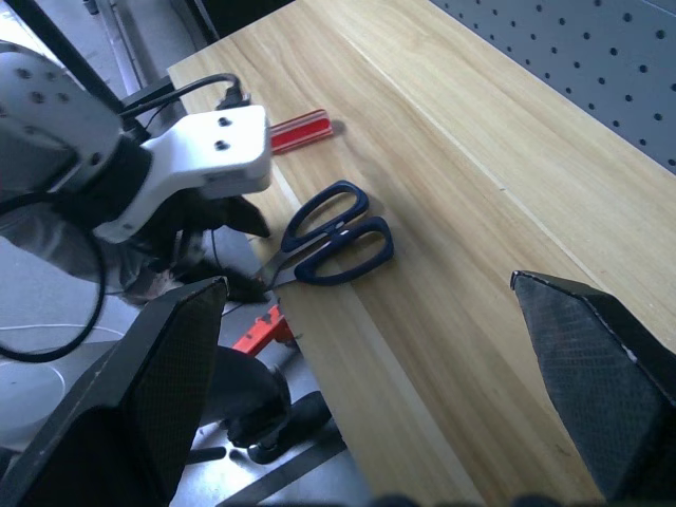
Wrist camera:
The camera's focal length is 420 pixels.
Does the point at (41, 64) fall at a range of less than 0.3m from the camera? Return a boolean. true
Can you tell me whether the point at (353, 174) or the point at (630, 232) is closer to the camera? Pretty sure it's the point at (630, 232).
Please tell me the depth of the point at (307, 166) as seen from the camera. Around 0.361m.
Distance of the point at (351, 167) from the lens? Maybe 0.349m.
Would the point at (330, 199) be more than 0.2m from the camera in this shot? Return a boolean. true
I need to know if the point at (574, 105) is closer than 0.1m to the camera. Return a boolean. false
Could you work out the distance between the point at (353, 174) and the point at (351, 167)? Estimated: 0.008m.
